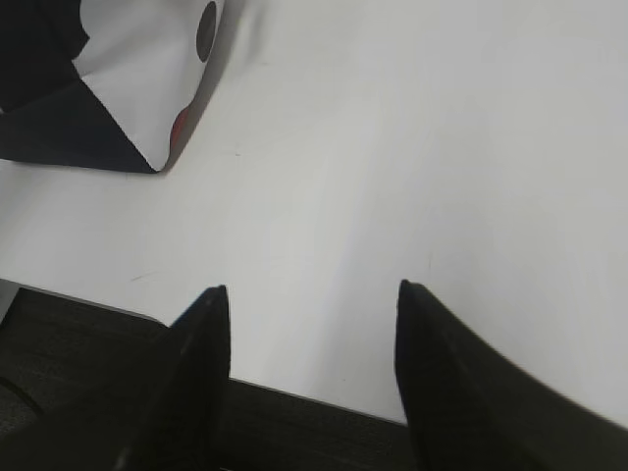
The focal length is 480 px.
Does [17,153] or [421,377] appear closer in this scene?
[421,377]

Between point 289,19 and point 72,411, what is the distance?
454mm

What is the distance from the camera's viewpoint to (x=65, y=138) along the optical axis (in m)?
0.362

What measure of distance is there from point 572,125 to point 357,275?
8.84 inches

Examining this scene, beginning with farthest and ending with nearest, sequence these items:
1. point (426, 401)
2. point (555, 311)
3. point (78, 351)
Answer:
point (78, 351) → point (555, 311) → point (426, 401)

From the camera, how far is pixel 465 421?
0.074 meters

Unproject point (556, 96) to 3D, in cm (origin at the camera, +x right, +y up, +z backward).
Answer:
(20.7, 10.4, -41.7)

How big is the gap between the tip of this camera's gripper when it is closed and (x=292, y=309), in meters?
0.227

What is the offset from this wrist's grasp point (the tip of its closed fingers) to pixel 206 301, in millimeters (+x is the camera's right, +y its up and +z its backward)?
(-23, 7, 15)

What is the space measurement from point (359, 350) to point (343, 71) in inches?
9.78

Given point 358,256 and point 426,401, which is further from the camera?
point 358,256

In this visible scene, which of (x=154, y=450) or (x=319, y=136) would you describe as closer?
(x=154, y=450)

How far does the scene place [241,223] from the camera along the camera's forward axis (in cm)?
37.5

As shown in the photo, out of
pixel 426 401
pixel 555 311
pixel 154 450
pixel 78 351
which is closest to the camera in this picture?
pixel 154 450

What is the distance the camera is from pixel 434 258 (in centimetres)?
35.7

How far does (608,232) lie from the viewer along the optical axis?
0.362m

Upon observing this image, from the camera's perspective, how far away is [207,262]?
0.361 metres

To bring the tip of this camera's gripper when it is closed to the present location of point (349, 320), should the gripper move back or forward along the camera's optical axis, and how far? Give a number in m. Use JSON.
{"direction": "forward", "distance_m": 0.219}

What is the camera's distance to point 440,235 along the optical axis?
1.196ft

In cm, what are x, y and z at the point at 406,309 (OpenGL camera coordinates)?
(2.0, -2.0, -10.7)

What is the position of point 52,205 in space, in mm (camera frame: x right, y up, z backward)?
(-210, 10, -385)

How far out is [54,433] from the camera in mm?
63

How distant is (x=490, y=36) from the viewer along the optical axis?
1.476 feet

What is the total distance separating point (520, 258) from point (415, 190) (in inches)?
3.61

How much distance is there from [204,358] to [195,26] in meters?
0.342

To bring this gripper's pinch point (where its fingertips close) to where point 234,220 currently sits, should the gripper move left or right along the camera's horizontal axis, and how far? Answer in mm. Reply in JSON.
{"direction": "left", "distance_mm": 63}

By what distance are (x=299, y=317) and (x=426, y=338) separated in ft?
0.834
